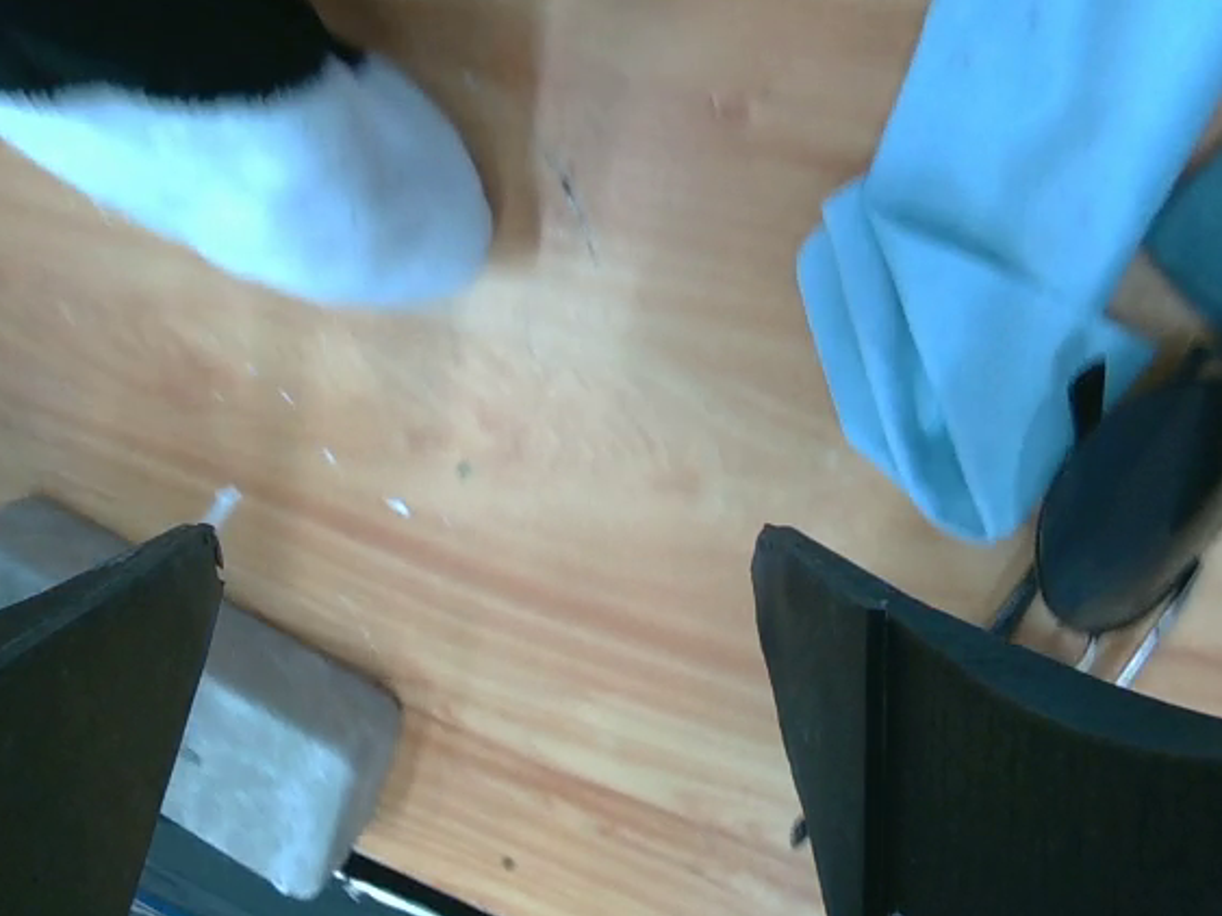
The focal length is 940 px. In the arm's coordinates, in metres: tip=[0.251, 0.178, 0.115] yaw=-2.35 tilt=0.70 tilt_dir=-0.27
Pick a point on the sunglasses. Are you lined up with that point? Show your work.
Sunglasses: at (1160, 485)
Spot straight below the gripper: (643, 412)
Error right in the picture ≈ 0.107 m
Error up in the picture ≈ 0.001 m
Picture right, in the arm's axes = (cos(yaw), sin(yaw)) = (cos(-2.35), sin(-2.35)) = (-0.703, -0.711)
Picture up, in the arm's axes = (-sin(yaw), cos(yaw)) = (0.711, -0.703)
Move = error right × picture right + error up × picture up = 0.107 × (-0.703, -0.711) + 0.001 × (0.711, -0.703) = (-0.075, -0.077) m
Goal = tip + move = (0.251, 0.178) + (-0.075, -0.077) = (0.176, 0.101) m
Length of the move = √((-0.075)² + (-0.077)²) = 0.107 m
Lined up (within 0.02 m)? 0.107 ≥ 0.02, so no
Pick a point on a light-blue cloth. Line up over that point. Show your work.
Light-blue cloth: at (1021, 200)
Spot straight below the gripper: (643, 412)
Error right in the picture ≈ 0.078 m
Error up in the picture ≈ 0.053 m
Picture right, in the arm's axes = (cos(yaw), sin(yaw)) = (cos(-2.35), sin(-2.35)) = (-0.703, -0.711)
Picture up, in the arm's axes = (-sin(yaw), cos(yaw)) = (0.711, -0.703)
Move = error right × picture right + error up × picture up = 0.078 × (-0.703, -0.711) + 0.053 × (0.711, -0.703) = (-0.017, -0.093) m
Goal = tip + move = (0.251, 0.178) + (-0.017, -0.093) = (0.234, 0.085) m
Length of the move = √((-0.017)² + (-0.093)²) = 0.095 m
Lined up before the move (within 0.02 m)? 0.095 ≥ 0.02, so no
